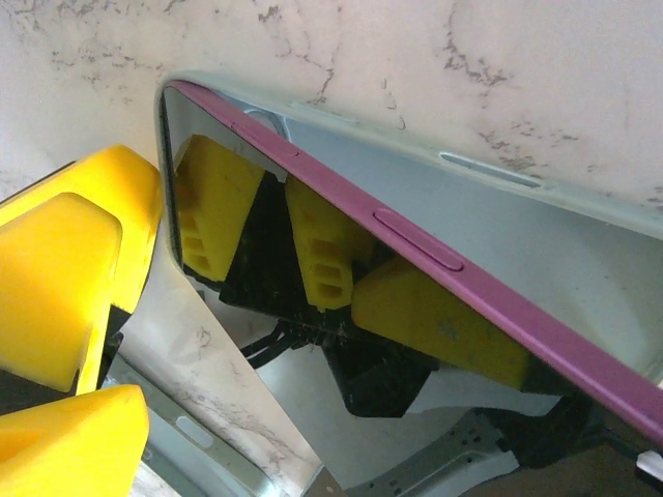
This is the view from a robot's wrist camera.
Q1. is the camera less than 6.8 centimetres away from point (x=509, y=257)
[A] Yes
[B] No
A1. B

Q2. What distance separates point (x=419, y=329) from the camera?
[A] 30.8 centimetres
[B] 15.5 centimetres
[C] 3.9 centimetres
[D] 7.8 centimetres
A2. D

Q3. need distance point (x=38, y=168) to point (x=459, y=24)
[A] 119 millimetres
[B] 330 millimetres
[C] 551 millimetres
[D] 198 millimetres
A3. D

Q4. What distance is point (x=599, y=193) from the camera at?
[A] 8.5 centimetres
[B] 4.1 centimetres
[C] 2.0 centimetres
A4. A

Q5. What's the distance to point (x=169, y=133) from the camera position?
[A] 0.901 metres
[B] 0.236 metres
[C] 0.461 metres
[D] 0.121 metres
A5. D

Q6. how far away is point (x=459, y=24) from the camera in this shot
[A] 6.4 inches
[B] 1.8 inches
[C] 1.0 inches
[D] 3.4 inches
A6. D

